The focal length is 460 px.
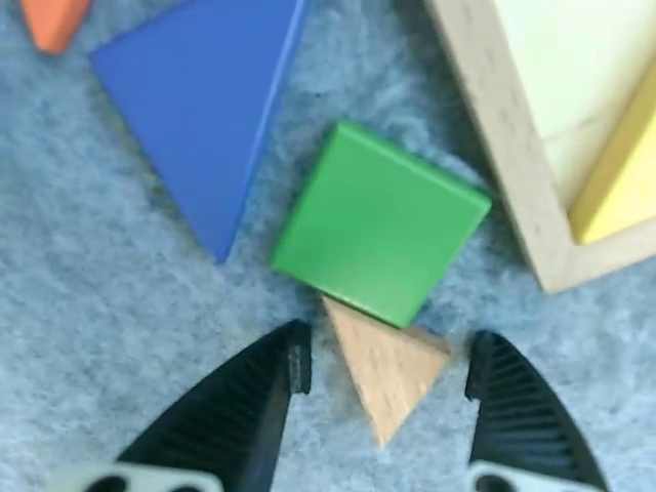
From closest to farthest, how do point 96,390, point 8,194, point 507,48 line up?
point 507,48 < point 8,194 < point 96,390

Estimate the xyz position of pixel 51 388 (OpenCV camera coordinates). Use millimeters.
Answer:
(-79, 39, 128)

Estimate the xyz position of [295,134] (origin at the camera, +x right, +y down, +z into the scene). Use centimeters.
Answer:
(-0.9, -2.3, 9.6)

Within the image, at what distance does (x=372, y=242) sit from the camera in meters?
0.096

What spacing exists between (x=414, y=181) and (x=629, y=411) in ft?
0.304

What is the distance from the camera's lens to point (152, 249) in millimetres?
108

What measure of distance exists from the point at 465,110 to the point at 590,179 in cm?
2.9

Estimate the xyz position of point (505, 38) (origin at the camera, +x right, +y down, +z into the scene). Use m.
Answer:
(0.028, -0.035, 0.079)

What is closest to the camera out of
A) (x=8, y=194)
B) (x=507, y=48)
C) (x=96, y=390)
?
(x=507, y=48)

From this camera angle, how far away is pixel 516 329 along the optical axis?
115 mm

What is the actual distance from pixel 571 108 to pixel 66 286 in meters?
0.120

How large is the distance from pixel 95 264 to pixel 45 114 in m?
0.035

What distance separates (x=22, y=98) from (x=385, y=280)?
0.275 ft

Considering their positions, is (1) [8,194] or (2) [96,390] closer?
(1) [8,194]

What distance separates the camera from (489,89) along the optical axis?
8.2 centimetres

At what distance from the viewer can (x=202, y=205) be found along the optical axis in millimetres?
94

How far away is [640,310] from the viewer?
11.1 centimetres

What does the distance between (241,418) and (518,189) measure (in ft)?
0.225

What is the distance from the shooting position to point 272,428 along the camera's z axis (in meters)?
0.095

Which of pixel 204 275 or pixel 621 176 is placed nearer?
pixel 621 176

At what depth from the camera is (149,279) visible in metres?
0.112

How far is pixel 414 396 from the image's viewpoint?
0.368 feet
